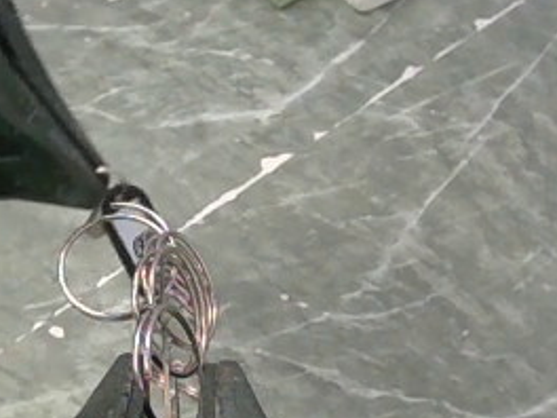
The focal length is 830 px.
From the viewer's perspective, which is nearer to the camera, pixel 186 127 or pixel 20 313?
pixel 20 313

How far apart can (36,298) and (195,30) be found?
222mm

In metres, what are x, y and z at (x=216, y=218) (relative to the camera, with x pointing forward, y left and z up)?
(0.472, 0.036, -0.006)

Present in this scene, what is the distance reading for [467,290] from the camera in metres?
0.46

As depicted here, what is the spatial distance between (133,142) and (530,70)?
0.27 m

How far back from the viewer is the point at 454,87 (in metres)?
0.55

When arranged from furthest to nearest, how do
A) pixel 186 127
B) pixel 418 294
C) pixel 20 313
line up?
pixel 186 127, pixel 418 294, pixel 20 313

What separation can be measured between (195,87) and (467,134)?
17.2cm

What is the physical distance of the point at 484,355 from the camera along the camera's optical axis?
436 millimetres

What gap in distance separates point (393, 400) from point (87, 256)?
0.18m

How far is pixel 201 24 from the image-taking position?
1.850 feet

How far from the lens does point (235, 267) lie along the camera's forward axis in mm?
454

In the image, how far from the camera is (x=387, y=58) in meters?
0.56

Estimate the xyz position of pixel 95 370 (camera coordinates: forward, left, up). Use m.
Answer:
(0.410, 0.092, -0.082)

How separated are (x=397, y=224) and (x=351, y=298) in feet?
0.19

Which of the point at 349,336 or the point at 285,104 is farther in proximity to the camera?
the point at 285,104

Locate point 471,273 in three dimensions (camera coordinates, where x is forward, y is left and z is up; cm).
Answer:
(46.6, -10.6, -3.6)

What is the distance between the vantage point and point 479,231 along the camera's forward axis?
0.48m

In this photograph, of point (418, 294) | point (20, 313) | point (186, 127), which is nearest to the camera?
point (20, 313)

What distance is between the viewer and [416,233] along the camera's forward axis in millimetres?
479

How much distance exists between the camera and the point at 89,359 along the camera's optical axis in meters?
0.41

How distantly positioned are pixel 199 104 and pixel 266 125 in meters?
0.04
